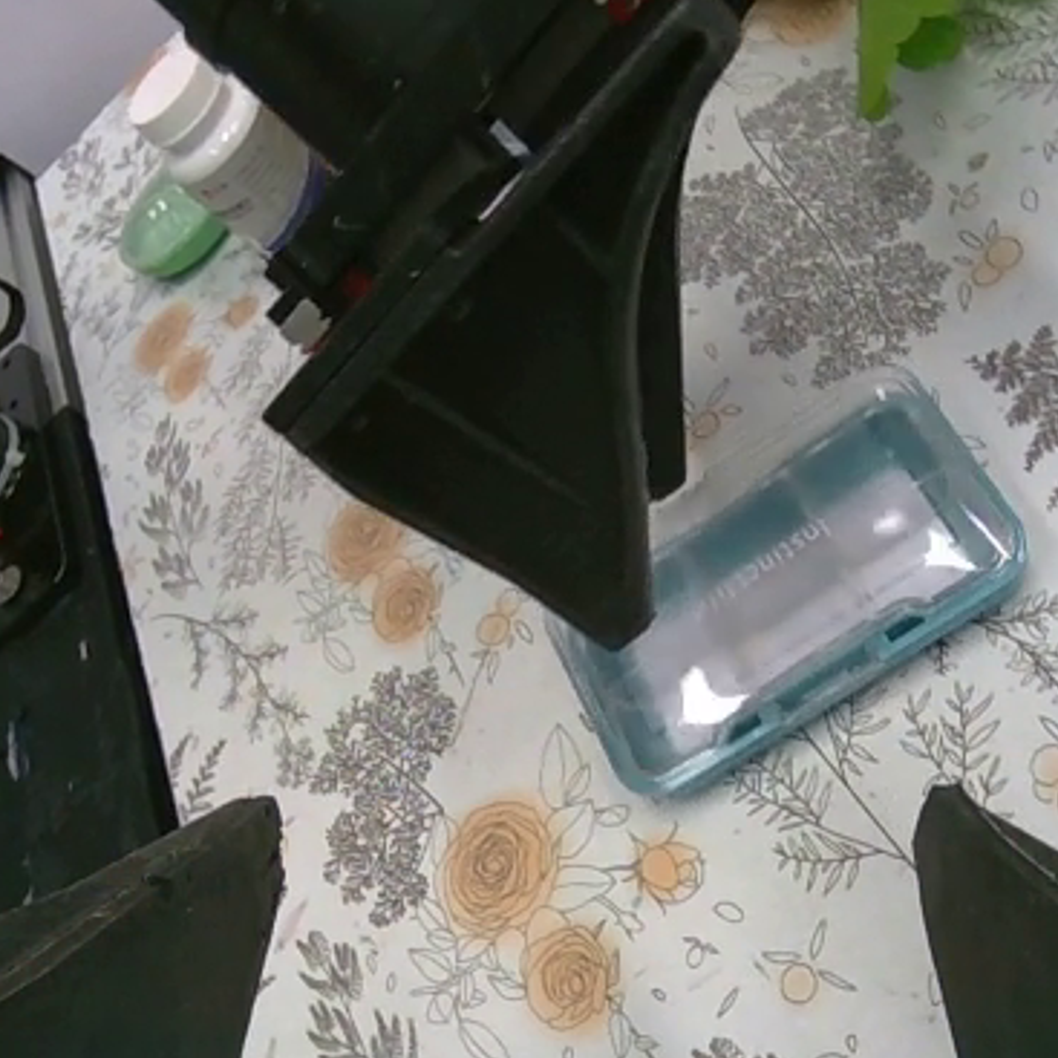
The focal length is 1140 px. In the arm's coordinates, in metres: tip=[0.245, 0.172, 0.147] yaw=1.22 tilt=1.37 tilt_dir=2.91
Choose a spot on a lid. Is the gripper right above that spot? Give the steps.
Lid: pixel (183, 87)
Where the gripper would land: (899, 1000)
Offset right in the image ≈ -0.212 m
Offset up in the image ≈ 0.345 m
Image right, in the arm's axes = (cos(yaw), sin(yaw)) = (cos(1.22), sin(1.22)) = (0.344, 0.939)
Image up, in the arm's axes = (-sin(yaw), cos(yaw)) = (-0.939, 0.344)
Move = offset right × image right + offset up × image up = -0.212 × (0.344, 0.939) + 0.345 × (-0.939, 0.344) = (-0.397, -0.080) m
Target = tip + move = (0.245, 0.172) + (-0.397, -0.080) = (-0.152, 0.092) m
Length of the move = √((-0.397)² + (-0.080)²) = 0.405 m
Lined up (within 0.02 m)? 0.405 ≥ 0.02, so no
